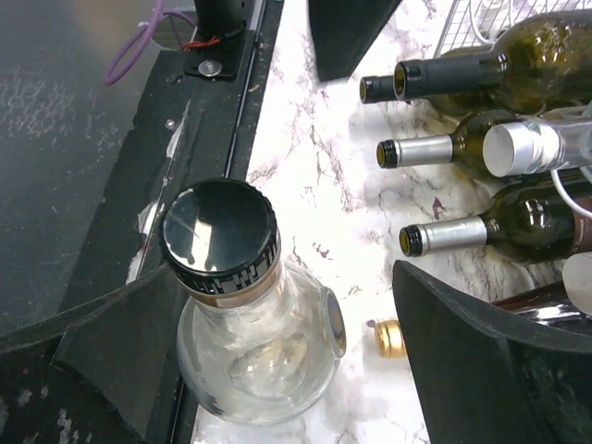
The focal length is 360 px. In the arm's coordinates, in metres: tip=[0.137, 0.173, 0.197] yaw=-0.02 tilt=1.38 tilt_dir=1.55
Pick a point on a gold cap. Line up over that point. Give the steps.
Gold cap: at (387, 330)
Going straight down, the gripper lands at: (285, 353)
Error right in the picture: about 0.079 m
Error up in the picture: about 0.011 m
Picture right, in the arm's axes = (cos(yaw), sin(yaw)) = (cos(-0.02), sin(-0.02)) = (1.000, -0.020)
Picture up, in the arm's axes = (-sin(yaw), cos(yaw)) = (0.020, 1.000)
Move = error right * picture right + error up * picture up = 0.079 * (1.000, -0.020) + 0.011 * (0.020, 1.000) = (0.079, 0.009) m
Goal = tip + move = (0.137, 0.173) + (0.079, 0.009) = (0.216, 0.182) m
Length of the move = sqrt(0.079^2 + 0.009^2) = 0.080 m
Lined up to begin with (within 0.02 m)? 0.080 >= 0.02, so no
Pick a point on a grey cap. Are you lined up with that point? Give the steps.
Grey cap: at (509, 143)
Going straight down, the gripper lands at: (285, 353)
Error right in the picture: about 0.134 m
Error up in the picture: about 0.093 m
Picture right, in the arm's axes = (cos(yaw), sin(yaw)) = (cos(-0.02), sin(-0.02)) = (1.000, -0.020)
Picture up, in the arm's axes = (-sin(yaw), cos(yaw)) = (0.020, 1.000)
Move = error right * picture right + error up * picture up = 0.134 * (1.000, -0.020) + 0.093 * (0.020, 1.000) = (0.136, 0.090) m
Goal = tip + move = (0.137, 0.173) + (0.136, 0.090) = (0.273, 0.263) m
Length of the move = sqrt(0.136^2 + 0.090^2) = 0.163 m
Lined up (within 0.02 m)? 0.163 >= 0.02, so no
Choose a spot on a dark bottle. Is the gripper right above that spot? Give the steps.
Dark bottle: at (529, 226)
Going straight down, the gripper lands at: (285, 353)
Error right in the picture: about 0.204 m
Error up in the picture: about 0.091 m
Picture right, in the arm's axes = (cos(yaw), sin(yaw)) = (cos(-0.02), sin(-0.02)) = (1.000, -0.020)
Picture up, in the arm's axes = (-sin(yaw), cos(yaw)) = (0.020, 1.000)
Move = error right * picture right + error up * picture up = 0.204 * (1.000, -0.020) + 0.091 * (0.020, 1.000) = (0.206, 0.087) m
Goal = tip + move = (0.137, 0.173) + (0.206, 0.087) = (0.343, 0.260) m
Length of the move = sqrt(0.206^2 + 0.087^2) = 0.224 m
Lined up (within 0.02 m)? 0.224 >= 0.02, so no
